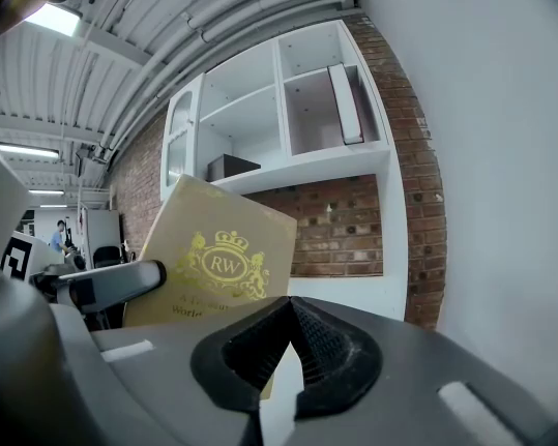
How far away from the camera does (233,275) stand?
0.15 metres

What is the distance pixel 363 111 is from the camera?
42.6cm

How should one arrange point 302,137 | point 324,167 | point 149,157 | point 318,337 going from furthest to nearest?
point 149,157 → point 302,137 → point 324,167 → point 318,337

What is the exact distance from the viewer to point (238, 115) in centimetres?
59.5

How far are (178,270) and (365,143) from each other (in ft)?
1.52

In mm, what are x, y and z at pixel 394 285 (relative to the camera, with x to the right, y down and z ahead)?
(352, 195, 393)

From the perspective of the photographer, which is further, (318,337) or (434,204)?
(434,204)

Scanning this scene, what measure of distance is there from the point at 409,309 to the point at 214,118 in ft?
4.11

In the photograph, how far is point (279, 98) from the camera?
1.452 ft

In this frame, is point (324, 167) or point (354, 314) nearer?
point (354, 314)

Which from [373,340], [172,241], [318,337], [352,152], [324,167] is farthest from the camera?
[324,167]

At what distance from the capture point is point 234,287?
0.500 feet

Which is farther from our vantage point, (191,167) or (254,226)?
(191,167)

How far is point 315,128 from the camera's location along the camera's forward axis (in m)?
0.63

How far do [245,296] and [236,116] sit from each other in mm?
722

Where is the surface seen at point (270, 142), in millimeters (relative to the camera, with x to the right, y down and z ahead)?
(-45, -396, 715)

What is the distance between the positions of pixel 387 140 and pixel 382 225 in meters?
0.33

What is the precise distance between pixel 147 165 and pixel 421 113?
94.15 inches

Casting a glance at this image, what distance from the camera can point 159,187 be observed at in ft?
4.26

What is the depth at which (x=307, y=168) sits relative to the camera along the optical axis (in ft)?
1.53

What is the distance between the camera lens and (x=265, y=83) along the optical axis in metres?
0.70

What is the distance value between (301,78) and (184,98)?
2.184 feet

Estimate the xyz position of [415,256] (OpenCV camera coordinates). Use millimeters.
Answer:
(589, 150, 534)
